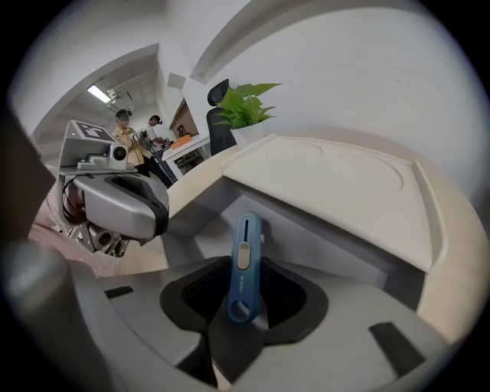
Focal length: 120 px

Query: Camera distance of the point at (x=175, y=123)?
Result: About 292.2 centimeters
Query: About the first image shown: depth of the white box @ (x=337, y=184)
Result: About 9.4 centimeters
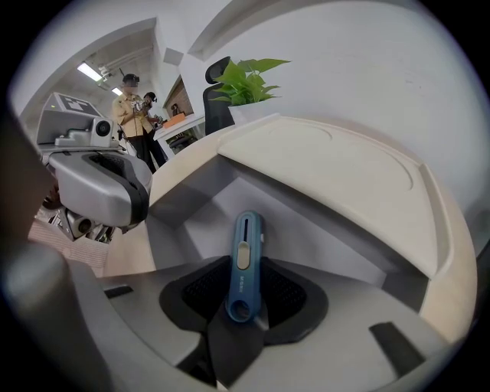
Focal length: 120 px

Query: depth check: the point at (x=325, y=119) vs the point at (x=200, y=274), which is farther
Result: The point at (x=325, y=119)
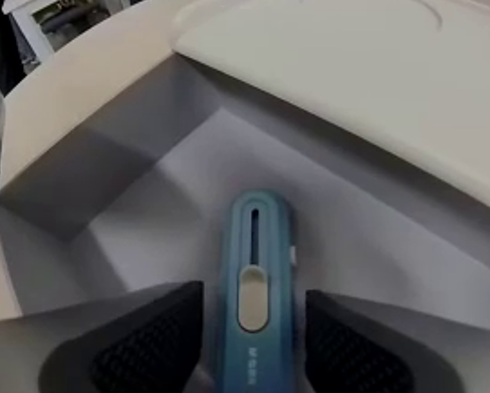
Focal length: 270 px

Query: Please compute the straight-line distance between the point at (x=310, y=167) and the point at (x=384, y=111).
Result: About 6.7 centimeters
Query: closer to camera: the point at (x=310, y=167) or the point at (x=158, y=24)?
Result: The point at (x=310, y=167)
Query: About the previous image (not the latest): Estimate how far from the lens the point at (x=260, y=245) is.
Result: About 10.7 centimeters
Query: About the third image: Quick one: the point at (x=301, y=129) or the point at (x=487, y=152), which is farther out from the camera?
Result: The point at (x=301, y=129)
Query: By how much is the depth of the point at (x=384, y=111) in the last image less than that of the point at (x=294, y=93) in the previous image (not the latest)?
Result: 40.1 centimeters
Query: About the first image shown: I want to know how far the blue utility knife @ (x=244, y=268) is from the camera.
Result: About 9.6 centimeters
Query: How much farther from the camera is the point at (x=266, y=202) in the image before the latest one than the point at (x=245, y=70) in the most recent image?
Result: 4.8 centimeters
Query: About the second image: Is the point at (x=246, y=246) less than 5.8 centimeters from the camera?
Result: No
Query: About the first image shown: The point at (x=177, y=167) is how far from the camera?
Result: About 107.3 centimeters
